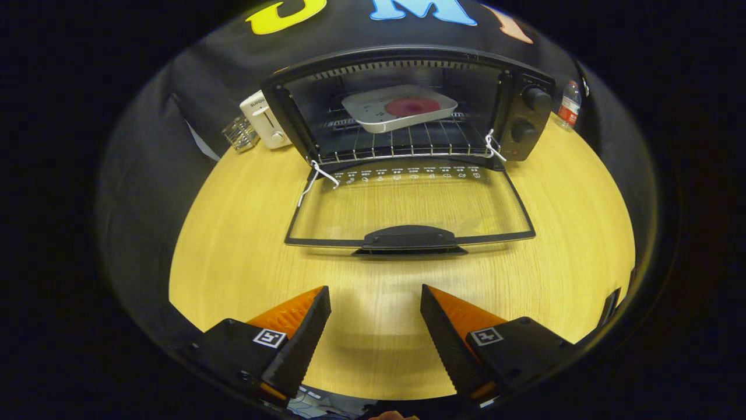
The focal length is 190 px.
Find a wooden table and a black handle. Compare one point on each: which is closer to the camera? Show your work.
Wooden table: pixel (233, 245), depth ≈ 23.6 cm
Black handle: pixel (410, 238), depth ≈ 15.6 cm
Compare the depths: 15.6 < 23.6
Answer: black handle
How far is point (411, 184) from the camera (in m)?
0.24
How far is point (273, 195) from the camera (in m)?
0.28
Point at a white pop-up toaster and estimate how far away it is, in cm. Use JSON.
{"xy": [266, 119], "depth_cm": 27.9}
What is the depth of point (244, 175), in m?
0.36
